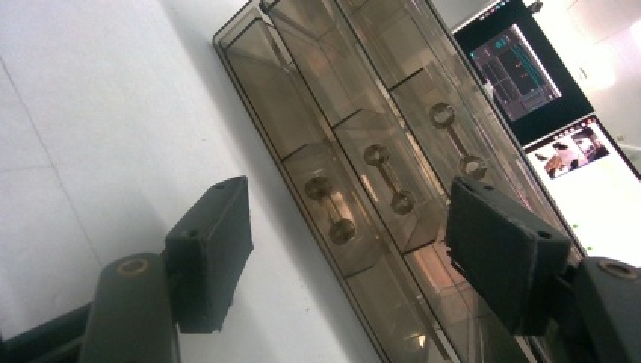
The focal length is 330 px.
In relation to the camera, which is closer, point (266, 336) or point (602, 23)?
point (266, 336)

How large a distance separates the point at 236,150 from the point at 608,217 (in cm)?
194.9

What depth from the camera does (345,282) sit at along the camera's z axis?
174 mm

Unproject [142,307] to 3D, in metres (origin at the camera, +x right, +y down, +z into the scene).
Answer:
(-0.028, 0.020, 0.051)

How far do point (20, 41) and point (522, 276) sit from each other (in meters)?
0.15

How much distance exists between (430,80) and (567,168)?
182.8 centimetres

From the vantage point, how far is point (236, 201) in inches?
3.40

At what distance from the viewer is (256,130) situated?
0.600ft

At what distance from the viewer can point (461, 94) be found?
13.8cm

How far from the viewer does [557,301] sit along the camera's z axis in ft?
0.22

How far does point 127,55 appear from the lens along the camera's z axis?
0.13 meters

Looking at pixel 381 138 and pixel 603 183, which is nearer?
pixel 381 138

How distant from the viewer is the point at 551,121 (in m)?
1.56

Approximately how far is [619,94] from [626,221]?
1.36 metres

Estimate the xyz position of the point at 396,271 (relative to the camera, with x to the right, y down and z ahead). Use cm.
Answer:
(3.8, 4.5, 16.3)

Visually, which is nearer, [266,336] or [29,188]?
[29,188]

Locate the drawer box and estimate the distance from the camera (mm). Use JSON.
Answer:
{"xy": [363, 174], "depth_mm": 161}

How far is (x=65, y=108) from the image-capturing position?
0.10 m
